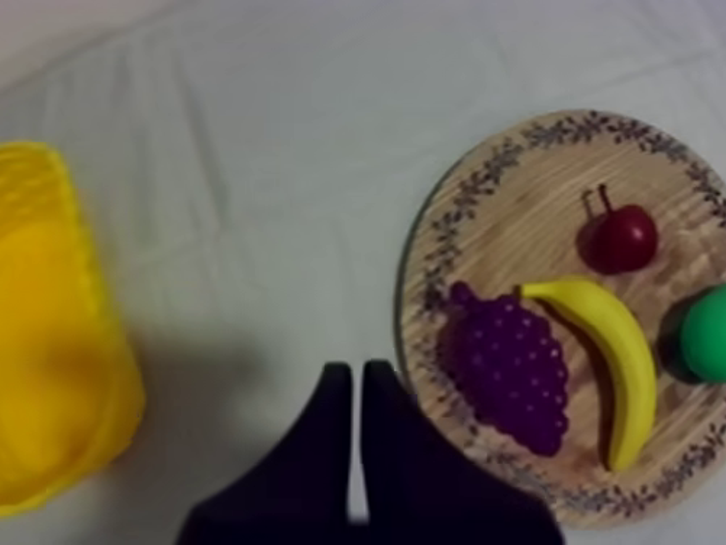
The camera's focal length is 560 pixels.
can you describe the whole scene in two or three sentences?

a pale, slightly creased cloth covers the surface, with part of a bright yellow container on the left. on the right is a wooden plate with a leafy patterned rim, holding purple grapes, a yellow banana, a red fruit with a stem and a green object cut off by the edge. the two dark fingers of a gripper come in from the bottom.

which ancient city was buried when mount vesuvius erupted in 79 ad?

pompeii (herculaneum was buried too)

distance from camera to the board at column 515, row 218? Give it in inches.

16.3

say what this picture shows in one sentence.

a dark gripper points at a white cloth where a wooden plate holds a toy-looking banana, purple grapes, a red cherry-like fruit and a green object, with a yellow container off to the left.

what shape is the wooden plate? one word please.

round

